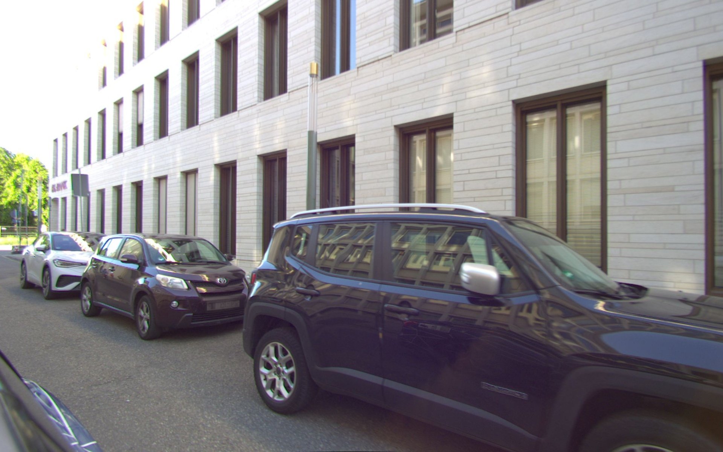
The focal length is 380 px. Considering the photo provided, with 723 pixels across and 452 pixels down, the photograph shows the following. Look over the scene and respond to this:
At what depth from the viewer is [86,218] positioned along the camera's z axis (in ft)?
71.5

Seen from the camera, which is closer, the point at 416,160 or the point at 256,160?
the point at 416,160

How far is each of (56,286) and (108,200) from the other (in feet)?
40.1

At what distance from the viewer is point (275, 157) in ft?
35.2

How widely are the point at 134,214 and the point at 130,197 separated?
0.76 metres

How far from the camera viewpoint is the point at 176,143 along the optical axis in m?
14.2

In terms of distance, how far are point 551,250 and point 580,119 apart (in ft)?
16.7

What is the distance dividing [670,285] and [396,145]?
5.95 meters

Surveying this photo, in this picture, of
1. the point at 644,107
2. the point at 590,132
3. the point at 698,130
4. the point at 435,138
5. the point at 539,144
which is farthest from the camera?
the point at 435,138

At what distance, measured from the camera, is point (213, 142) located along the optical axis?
40.9ft

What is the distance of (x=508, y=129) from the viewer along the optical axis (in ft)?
20.8

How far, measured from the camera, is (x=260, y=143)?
35.4 ft

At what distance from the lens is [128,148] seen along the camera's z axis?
17.3 meters

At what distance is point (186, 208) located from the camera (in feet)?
46.1

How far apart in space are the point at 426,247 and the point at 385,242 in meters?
0.30

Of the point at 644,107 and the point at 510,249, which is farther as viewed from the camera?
the point at 644,107

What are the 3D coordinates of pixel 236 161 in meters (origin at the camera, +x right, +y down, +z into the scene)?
(-3.76, -1.94, 11.84)

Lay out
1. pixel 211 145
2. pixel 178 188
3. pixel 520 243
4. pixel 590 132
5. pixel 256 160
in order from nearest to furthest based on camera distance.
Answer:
pixel 520 243, pixel 590 132, pixel 256 160, pixel 211 145, pixel 178 188

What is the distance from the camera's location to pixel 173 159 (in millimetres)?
14371

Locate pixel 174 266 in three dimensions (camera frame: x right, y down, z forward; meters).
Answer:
(-2.70, 0.61, 5.60)

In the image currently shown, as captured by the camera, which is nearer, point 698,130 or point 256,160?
point 698,130

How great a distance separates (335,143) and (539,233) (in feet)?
24.6

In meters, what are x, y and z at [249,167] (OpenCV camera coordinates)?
(-3.14, -1.65, 11.10)
